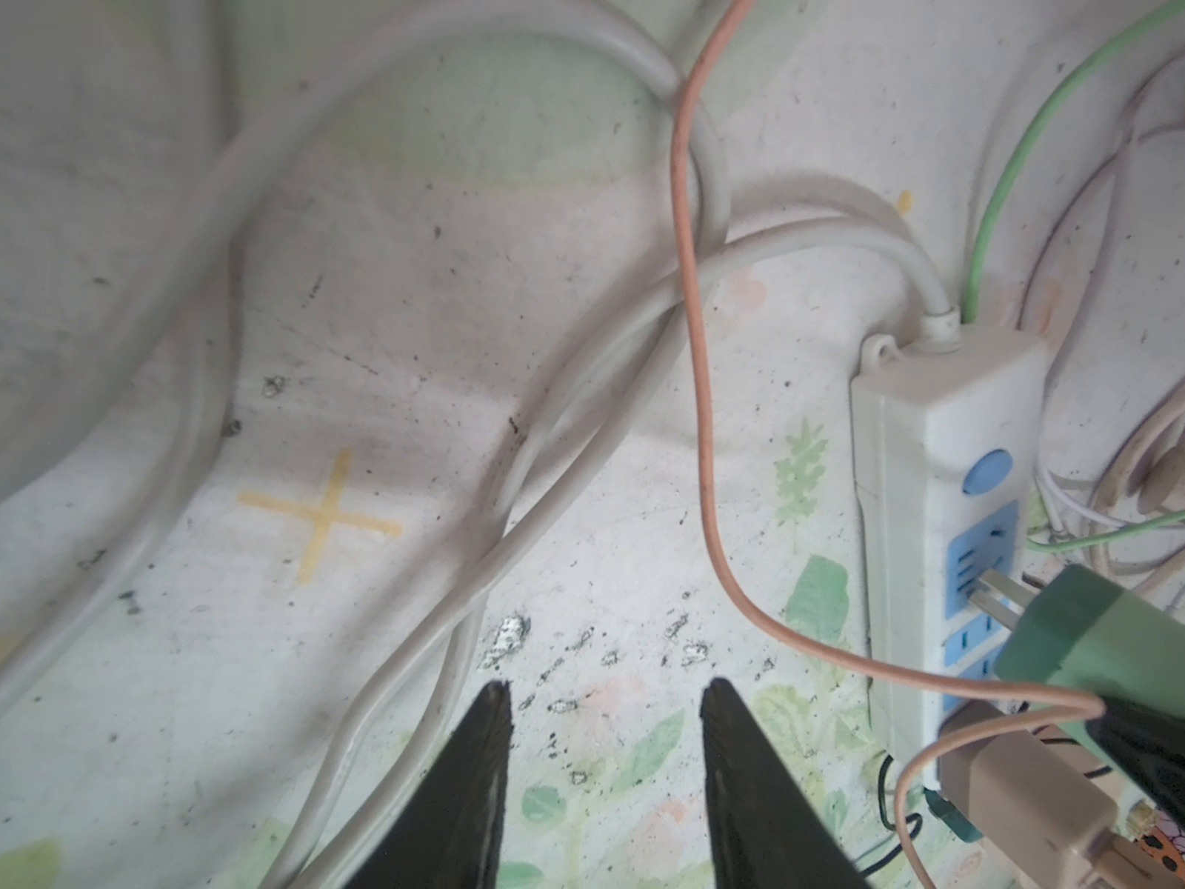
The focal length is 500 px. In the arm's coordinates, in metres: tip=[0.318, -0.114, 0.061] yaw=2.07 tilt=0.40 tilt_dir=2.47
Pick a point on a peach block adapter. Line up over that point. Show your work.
Peach block adapter: at (1023, 793)
Where the gripper would land: (537, 567)
Error right in the image ≈ 0.160 m
Error up in the image ≈ -0.094 m
Image right, in the arm's axes = (cos(yaw), sin(yaw)) = (cos(2.07), sin(2.07)) = (-0.479, 0.878)
Image up, in the arm's axes = (-sin(yaw), cos(yaw)) = (-0.878, -0.479)
Move = error right * image right + error up * image up = 0.160 * (-0.479, 0.878) + (-0.094) * (-0.878, -0.479) = (0.006, 0.186) m
Target = tip + move = (0.318, -0.114) + (0.006, 0.186) = (0.324, 0.072) m
Length of the move = sqrt(0.006^2 + 0.186^2) = 0.186 m
Lined up already (within 0.02 m)? 0.186 >= 0.02, so no
